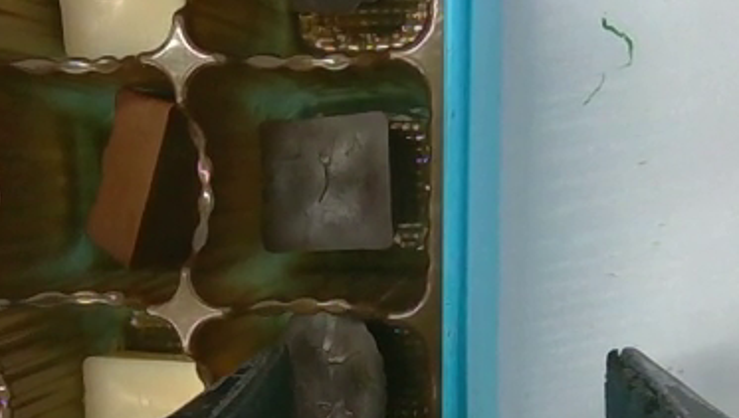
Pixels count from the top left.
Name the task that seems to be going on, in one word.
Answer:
Picking
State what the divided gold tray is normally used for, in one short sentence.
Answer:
It is used to hold individual chocolates separately in their own compartments.
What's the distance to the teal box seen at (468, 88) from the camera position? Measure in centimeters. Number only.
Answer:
13.3
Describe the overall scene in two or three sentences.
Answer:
A shiny gold divided tray with a bright blue edge holds pieces that look like chocolates in dark, brown and cream colours. To its right is a pale surface with a few thin green marks, and two dark gripper fingers reach in from the bottom of the view.
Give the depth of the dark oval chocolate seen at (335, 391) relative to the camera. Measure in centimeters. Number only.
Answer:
16.6
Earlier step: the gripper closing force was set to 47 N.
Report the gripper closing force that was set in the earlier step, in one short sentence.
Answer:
The gripper closing force was set to 47 N.
